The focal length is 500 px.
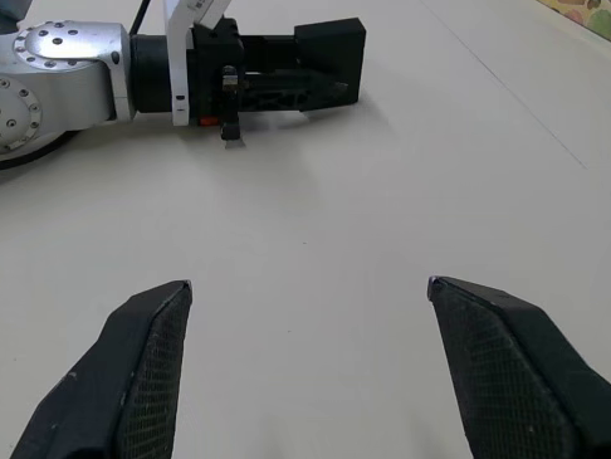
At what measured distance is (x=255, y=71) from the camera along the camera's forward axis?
32.8cm

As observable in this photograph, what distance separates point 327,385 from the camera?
21.6cm

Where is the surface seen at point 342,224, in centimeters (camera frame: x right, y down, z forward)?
(2.1, -0.3, 29.0)

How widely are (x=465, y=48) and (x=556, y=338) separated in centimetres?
41.9

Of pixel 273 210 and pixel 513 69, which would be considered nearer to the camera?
pixel 273 210

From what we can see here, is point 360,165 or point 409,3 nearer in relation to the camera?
point 360,165

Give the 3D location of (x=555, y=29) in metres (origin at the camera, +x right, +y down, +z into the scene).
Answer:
(0.221, -0.178, 0.467)

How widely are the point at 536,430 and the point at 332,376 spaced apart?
0.16 metres

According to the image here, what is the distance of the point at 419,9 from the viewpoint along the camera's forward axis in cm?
50.1

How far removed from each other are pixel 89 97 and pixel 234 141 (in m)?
0.10

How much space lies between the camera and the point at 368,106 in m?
0.38

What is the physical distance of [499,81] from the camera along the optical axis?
406 millimetres

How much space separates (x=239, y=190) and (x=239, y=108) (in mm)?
57

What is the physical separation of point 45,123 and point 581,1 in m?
0.46

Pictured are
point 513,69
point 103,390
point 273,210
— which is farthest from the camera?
point 513,69

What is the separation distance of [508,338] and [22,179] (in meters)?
0.32

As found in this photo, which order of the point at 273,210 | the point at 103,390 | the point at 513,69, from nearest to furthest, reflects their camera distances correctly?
the point at 103,390 < the point at 273,210 < the point at 513,69

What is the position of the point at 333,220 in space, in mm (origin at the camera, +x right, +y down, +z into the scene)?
(16, -5, 293)

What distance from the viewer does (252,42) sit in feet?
1.06

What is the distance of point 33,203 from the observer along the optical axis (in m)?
0.29

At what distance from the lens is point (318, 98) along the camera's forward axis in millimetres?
343

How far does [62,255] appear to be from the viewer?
0.27 meters

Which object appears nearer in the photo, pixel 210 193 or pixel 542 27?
pixel 210 193
